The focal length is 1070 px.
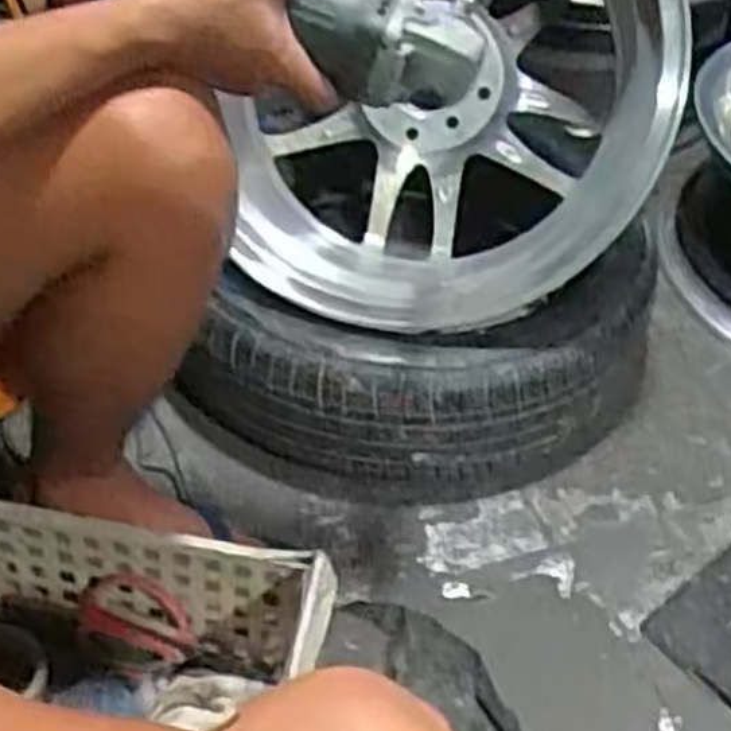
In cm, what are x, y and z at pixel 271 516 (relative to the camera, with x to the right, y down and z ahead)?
(-8.7, 13.9, 99.9)

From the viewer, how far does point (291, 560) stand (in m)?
0.792

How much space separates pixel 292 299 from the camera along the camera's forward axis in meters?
0.955

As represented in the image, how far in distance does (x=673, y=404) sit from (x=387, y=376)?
14.21 inches

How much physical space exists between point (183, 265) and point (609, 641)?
50.2 centimetres

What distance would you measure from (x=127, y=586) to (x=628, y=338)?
0.504 meters

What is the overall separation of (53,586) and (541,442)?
0.443 meters

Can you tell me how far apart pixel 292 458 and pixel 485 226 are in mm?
308

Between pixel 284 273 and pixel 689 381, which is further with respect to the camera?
pixel 689 381

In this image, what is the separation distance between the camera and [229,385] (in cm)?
100.1

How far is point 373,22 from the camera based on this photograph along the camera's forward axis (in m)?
0.635

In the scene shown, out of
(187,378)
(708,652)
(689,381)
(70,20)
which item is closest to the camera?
(70,20)

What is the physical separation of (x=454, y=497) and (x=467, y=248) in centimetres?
26.5

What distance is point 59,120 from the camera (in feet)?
2.061

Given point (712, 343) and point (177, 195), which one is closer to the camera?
point (177, 195)

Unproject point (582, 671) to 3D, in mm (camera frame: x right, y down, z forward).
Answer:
(179, 252, 886)

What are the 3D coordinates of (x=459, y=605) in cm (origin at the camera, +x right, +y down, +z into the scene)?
(8.1, 20.6, 92.5)

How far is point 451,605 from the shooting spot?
3.040ft

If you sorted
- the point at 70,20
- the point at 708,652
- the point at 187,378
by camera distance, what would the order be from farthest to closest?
the point at 187,378, the point at 708,652, the point at 70,20

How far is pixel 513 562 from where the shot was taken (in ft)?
3.143

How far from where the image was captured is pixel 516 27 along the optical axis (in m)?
1.054

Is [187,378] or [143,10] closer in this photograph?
[143,10]

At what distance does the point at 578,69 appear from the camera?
1371 millimetres
